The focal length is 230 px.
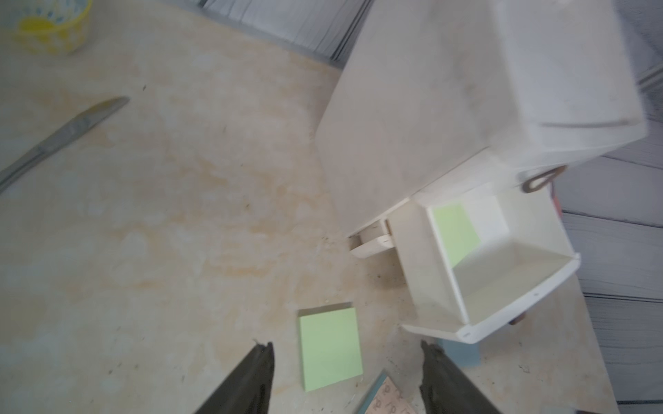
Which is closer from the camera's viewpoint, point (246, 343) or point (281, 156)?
point (246, 343)

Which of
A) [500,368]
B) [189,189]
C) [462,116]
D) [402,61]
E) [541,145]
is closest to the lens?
[541,145]

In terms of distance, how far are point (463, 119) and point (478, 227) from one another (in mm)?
244

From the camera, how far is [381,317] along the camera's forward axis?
0.339 metres

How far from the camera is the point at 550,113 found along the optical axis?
0.455 ft

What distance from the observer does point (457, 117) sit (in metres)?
0.157

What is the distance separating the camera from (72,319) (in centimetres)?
21.5

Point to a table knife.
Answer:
(61, 140)

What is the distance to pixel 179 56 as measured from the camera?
0.332m

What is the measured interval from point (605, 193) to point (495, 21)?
2.359 feet

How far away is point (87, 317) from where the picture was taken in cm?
21.9

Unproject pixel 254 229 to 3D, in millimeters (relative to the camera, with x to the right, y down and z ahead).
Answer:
(-111, 14, 303)

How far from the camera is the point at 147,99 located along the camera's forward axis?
0.975ft

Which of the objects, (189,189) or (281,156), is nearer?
(189,189)

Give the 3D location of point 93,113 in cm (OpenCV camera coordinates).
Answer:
(-28.3, -11.3, 26.7)

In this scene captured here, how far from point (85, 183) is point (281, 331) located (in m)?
0.262

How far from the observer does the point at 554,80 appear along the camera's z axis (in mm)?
148
